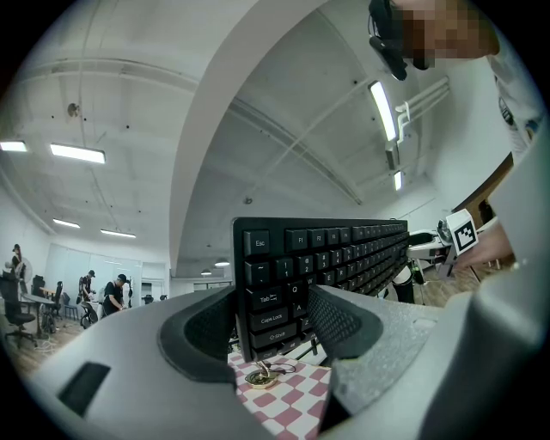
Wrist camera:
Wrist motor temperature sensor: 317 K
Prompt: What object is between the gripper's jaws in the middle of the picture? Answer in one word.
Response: Keyboard

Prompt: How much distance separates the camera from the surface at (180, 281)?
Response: 5.98 metres

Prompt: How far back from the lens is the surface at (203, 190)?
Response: 2.91 metres

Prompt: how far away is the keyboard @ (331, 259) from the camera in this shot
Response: 0.13 metres

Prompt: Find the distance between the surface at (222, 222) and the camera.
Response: 4.36 metres

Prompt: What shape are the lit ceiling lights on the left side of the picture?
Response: Long rectangles

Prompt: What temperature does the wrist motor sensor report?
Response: 317 K

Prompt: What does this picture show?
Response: A gripper holds a black keyboard above a red-and-white checkered surface in a large white room with several people in it.

